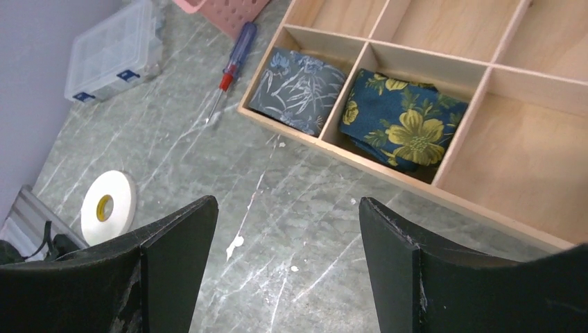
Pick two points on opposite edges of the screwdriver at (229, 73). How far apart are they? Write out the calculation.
True size ~ 15.4 cm
Edges: (207, 123), (253, 23)
Apparent size = sqrt((253 - 207)**2 + (123 - 23)**2) = 110 px
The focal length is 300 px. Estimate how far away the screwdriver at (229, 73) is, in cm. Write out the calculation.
Distance from the camera = focal length * true size / apparent size = 300 * 15.4 / 110 = 42.0 cm
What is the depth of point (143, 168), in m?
0.463
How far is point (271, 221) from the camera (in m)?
0.344
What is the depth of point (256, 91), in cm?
32.8
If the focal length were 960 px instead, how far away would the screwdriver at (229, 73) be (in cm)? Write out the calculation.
Distance from the camera = focal length * true size / apparent size = 960 * 15.4 / 110 = 134.4 cm
